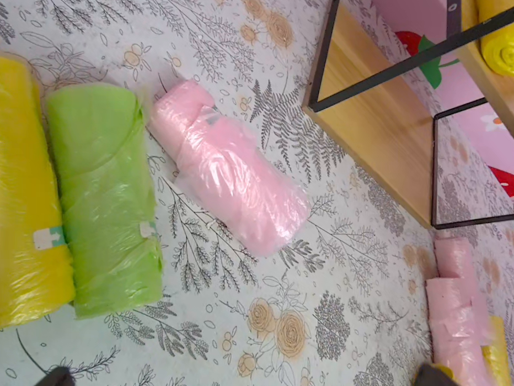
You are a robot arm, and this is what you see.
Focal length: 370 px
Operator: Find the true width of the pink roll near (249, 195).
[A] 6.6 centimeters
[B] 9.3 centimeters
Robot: [A] 6.6 centimeters
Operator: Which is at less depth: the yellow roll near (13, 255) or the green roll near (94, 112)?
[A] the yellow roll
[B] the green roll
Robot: [A] the yellow roll
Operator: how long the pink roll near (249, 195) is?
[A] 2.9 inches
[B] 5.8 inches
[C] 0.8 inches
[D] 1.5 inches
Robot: [B] 5.8 inches
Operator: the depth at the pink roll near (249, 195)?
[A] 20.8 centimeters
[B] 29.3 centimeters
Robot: [B] 29.3 centimeters
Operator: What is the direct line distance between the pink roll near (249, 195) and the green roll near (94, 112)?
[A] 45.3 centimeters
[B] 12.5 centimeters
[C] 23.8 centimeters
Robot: [B] 12.5 centimeters
